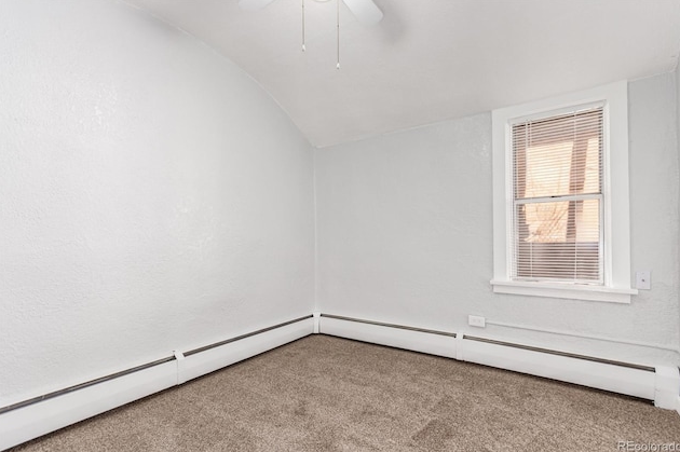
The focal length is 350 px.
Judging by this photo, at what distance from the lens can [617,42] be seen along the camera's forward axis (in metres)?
2.25

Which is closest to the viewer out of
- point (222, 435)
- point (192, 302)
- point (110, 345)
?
point (222, 435)

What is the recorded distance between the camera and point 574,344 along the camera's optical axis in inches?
105

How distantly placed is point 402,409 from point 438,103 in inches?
99.6

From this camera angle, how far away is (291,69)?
3.18 m

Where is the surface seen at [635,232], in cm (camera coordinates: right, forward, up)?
(211, 246, -5)

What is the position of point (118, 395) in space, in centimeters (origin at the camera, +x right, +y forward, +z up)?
(-146, 229, -112)

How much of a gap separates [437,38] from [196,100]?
198cm

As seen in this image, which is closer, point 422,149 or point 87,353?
point 87,353

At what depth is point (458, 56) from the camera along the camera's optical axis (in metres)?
2.67

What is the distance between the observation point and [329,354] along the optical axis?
333 cm

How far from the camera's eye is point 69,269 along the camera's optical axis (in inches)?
85.4

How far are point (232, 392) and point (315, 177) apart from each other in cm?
251

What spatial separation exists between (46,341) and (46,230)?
66cm

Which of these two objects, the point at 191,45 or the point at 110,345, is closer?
the point at 110,345

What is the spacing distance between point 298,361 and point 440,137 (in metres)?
2.48

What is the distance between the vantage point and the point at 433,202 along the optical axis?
337 cm

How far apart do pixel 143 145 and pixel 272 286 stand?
5.79ft

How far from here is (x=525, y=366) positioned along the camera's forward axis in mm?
2775

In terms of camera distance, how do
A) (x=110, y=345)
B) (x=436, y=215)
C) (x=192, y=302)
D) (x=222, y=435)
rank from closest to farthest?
(x=222, y=435) < (x=110, y=345) < (x=192, y=302) < (x=436, y=215)

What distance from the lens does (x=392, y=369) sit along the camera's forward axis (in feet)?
9.56

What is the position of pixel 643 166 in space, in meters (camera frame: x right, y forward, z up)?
(2.15, 2.43, 0.42)
